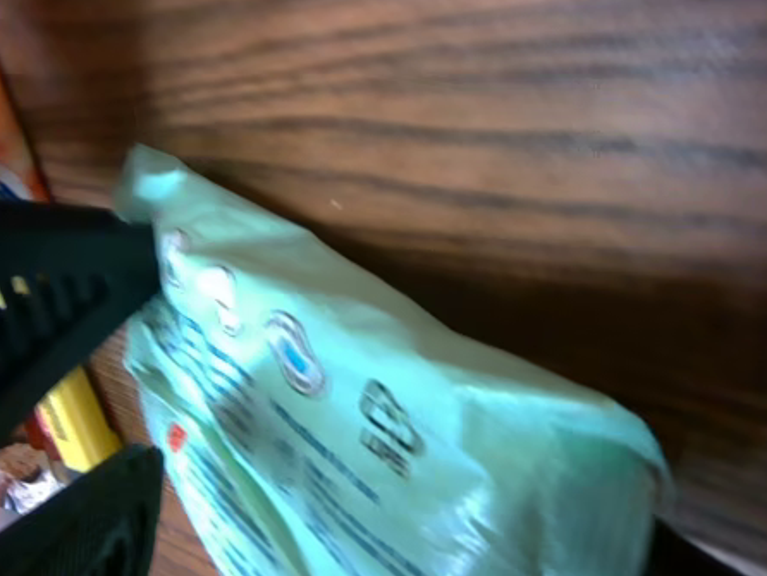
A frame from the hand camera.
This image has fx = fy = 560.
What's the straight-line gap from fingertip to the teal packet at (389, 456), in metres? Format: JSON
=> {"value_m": 0.021}
